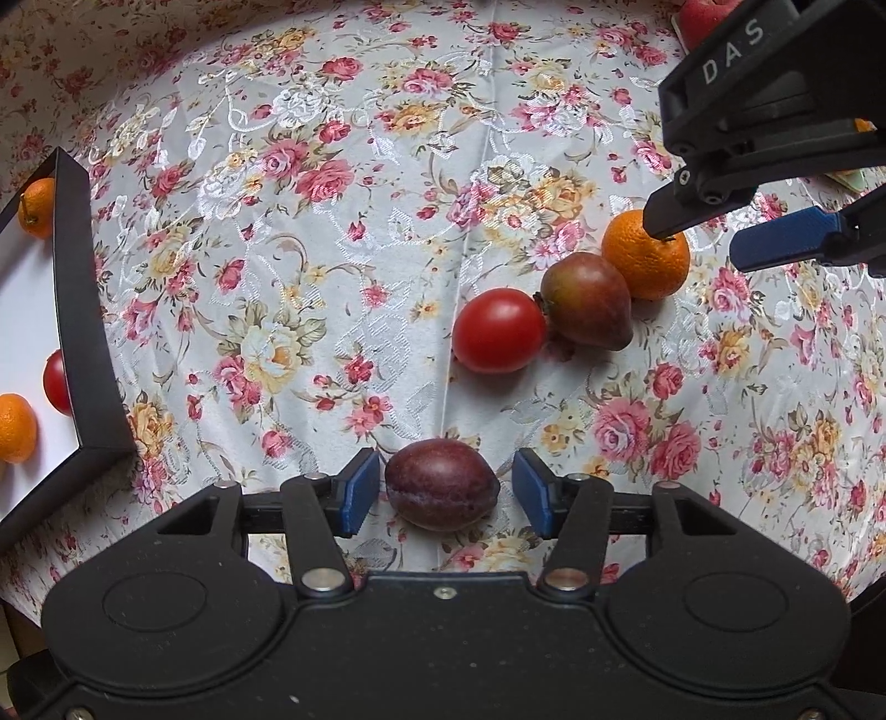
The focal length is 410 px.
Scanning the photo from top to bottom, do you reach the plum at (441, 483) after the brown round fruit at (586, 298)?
yes
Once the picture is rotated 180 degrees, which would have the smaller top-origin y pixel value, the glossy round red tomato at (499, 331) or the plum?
the plum
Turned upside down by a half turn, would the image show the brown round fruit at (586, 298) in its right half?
no
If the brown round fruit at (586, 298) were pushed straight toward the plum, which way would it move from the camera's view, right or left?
left
